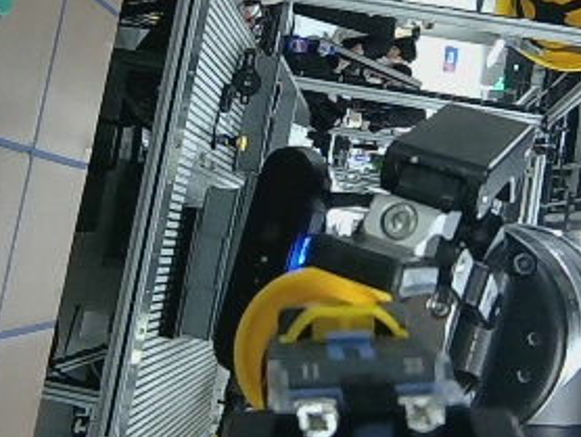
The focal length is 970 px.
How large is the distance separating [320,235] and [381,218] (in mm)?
33

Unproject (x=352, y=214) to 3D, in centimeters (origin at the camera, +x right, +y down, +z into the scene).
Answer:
(2.4, -0.2, 37.5)

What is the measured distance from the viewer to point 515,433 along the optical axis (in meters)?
0.143

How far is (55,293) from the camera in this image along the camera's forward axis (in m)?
1.457

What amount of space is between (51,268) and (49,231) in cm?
6.9

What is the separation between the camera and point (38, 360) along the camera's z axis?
1.443 m

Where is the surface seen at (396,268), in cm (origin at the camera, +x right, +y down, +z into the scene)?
(3.3, 1.6, 30.9)

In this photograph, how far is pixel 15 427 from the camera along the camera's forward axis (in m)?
1.407

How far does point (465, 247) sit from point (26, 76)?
3.163 ft

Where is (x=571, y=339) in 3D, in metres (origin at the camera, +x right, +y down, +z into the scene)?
(0.097, 0.041, 0.339)

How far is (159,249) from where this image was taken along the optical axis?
2182 mm

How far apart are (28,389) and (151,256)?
735mm

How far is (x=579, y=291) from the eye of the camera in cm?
35.8

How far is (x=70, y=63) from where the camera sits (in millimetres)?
1326

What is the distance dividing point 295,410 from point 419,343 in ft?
0.095

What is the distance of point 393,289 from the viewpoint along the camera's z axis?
323 millimetres

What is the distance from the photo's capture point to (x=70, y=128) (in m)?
1.376
